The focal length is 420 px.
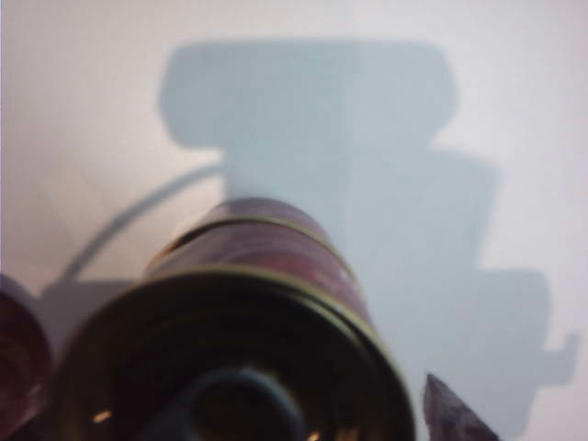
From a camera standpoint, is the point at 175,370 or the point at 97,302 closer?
the point at 175,370

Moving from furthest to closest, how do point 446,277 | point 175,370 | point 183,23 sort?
1. point 446,277
2. point 183,23
3. point 175,370

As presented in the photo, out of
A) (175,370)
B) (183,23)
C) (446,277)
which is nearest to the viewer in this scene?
(175,370)

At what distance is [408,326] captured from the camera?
137 millimetres

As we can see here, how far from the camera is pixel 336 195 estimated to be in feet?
0.415

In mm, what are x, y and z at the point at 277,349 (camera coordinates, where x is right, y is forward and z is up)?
(-3, 62, -19)

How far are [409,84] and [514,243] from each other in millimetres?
60

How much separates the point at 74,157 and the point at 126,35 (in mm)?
37

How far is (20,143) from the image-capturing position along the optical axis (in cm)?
11.8

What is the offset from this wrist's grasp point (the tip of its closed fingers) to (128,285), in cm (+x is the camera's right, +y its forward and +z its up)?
(-4.4, 3.3, 1.7)

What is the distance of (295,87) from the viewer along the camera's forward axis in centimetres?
11.9

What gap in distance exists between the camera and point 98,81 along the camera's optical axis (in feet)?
0.380

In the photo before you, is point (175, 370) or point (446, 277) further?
point (446, 277)

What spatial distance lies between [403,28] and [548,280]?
0.092m

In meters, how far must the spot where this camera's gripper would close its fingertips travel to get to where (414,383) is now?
0.069

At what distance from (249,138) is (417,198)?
54 mm

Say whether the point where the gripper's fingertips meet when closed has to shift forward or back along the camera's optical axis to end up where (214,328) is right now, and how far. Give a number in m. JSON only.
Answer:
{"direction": "back", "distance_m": 0.034}

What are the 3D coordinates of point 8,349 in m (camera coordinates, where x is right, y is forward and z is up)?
(-0.078, 0.112, -0.035)

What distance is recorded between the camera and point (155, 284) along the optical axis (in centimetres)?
6.1

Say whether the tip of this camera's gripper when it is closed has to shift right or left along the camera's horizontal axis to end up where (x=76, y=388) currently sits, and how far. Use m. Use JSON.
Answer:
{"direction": "left", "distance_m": 0.025}

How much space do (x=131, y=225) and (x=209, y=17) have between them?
6.3cm

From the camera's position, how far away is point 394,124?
123 mm

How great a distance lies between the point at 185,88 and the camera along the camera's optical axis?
0.117 metres

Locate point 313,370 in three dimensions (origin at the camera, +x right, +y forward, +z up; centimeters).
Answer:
(0.2, 6.2, -2.3)

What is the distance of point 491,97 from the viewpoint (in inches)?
4.83

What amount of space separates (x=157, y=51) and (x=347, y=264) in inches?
3.23

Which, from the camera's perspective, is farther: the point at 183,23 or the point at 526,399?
the point at 526,399
